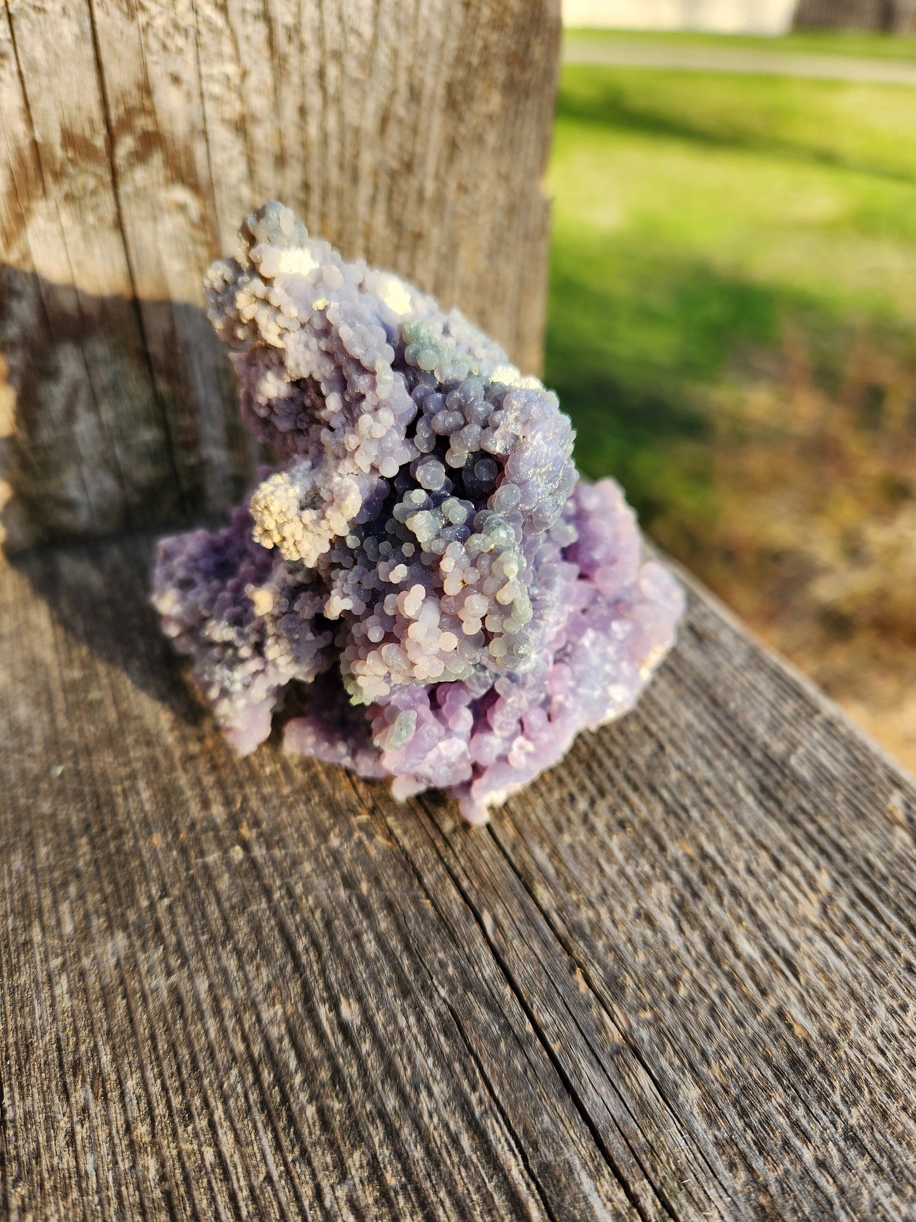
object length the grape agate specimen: 8.5 centimetres
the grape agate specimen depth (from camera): 14.4 centimetres
